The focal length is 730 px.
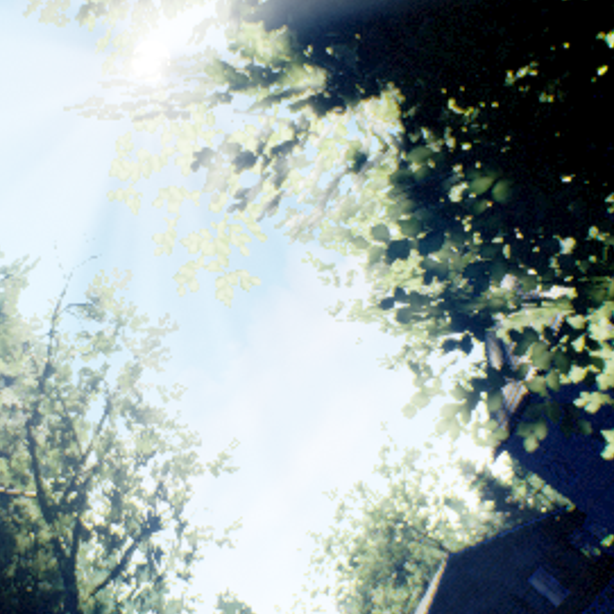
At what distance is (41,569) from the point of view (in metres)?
19.9

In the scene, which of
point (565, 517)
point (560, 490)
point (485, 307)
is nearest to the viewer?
point (485, 307)

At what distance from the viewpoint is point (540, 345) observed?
8.96ft

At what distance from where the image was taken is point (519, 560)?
38.3 m

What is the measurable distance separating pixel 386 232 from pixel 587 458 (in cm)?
2481

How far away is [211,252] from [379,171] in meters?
0.95

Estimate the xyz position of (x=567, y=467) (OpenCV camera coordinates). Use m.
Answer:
(8.54, 5.47, 27.13)

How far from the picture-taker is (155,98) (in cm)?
352

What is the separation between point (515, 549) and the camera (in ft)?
127

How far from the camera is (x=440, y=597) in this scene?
36.9 metres

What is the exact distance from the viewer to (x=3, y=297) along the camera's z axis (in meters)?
27.3

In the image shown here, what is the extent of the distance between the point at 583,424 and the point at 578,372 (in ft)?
2.19

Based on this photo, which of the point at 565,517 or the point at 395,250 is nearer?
the point at 395,250

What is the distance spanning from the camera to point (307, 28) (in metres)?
2.79

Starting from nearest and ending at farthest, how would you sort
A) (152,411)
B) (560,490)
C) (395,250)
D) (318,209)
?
(395,250) < (318,209) < (152,411) < (560,490)

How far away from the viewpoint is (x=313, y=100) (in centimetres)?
310

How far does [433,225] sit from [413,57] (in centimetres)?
93

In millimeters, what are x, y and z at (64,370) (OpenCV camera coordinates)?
(-7145, 1849, 20278)

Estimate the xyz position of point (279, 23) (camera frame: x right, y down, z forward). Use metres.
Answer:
(-0.12, -1.06, 2.72)

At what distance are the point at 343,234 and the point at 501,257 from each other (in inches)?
53.9

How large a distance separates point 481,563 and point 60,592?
22.8 meters

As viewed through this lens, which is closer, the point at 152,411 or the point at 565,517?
the point at 152,411
